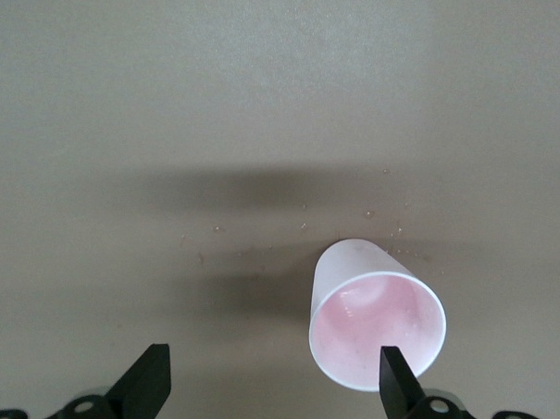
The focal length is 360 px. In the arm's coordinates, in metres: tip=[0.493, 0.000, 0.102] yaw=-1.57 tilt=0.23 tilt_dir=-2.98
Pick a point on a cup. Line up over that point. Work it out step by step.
Cup: pixel (368, 302)
Spot straight below the gripper: (279, 256)
Error right in the image ≈ 0.067 m
Error up in the image ≈ -0.036 m
Image right, in the arm's axes = (cos(yaw), sin(yaw)) = (cos(-1.57), sin(-1.57)) = (0.001, -1.000)
Image up, in the arm's axes = (-sin(yaw), cos(yaw)) = (1.000, 0.001)
Move = error right × image right + error up × image up = 0.067 × (0.001, -1.000) + (-0.036) × (1.000, 0.001) = (-0.036, -0.067) m
Target = tip + move = (0.493, 0.000) + (-0.036, -0.067) = (0.457, -0.067) m
Length of the move = √((-0.036)² + (-0.067)²) = 0.076 m
Lined up to begin with (within 0.02 m)? 0.076 ≥ 0.02, so no
